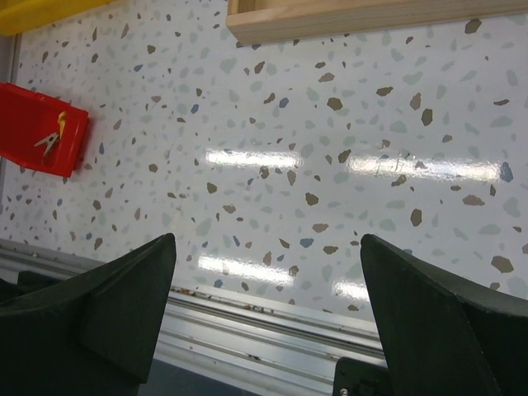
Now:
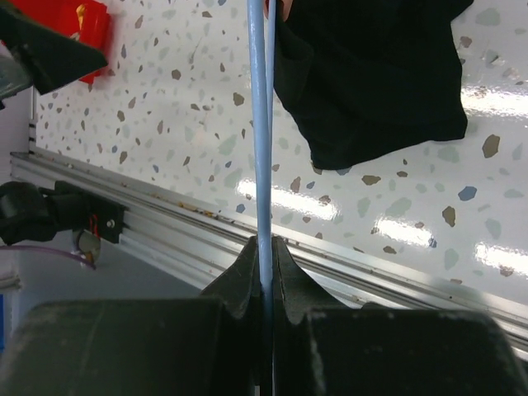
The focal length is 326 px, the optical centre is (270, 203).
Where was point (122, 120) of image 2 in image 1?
[98, 208]
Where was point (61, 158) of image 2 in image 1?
[26, 248]
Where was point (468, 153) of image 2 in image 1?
[401, 223]
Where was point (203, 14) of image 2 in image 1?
[177, 119]
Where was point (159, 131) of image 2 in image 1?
[136, 218]
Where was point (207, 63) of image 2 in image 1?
[182, 158]
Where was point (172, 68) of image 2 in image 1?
[149, 162]
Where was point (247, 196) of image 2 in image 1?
[224, 272]
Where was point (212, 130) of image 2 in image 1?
[188, 215]
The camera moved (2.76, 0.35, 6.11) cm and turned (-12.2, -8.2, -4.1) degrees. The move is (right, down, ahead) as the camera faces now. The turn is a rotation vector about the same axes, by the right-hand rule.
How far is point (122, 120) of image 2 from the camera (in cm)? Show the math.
Same point in image 1: (98, 208)
Lens distortion: small
Without the rotation = (98, 208) rotated by (12.2, 8.2, 4.1) degrees = (153, 129)
Shift in x = 153 - 122 = 31 px
Pixels from centre = 153 - 270 = -117 px
Depth = (focal length * move right - pixels from centre * move ahead) / shift = (326 * 2.76 - (-117) * 6.11) / 31 = (899.76 - (-714.87)) / 31 = 1614.63 / 31 = 52.1 cm
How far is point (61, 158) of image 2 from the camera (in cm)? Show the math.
Same point in image 1: (26, 248)
Lens distortion: small
Without the rotation = (26, 248) rotated by (12.2, 8.2, 4.1) degrees = (92, 163)
Shift in x = 92 - 61 = 31 px
Pixels from centre = 92 - 270 = -178 px
Depth = (focal length * move right - pixels from centre * move ahead) / shift = (326 * 2.76 - (-178) * 6.11) / 31 = (899.76 - (-1087.58)) / 31 = 1987.34 / 31 = 64.1 cm
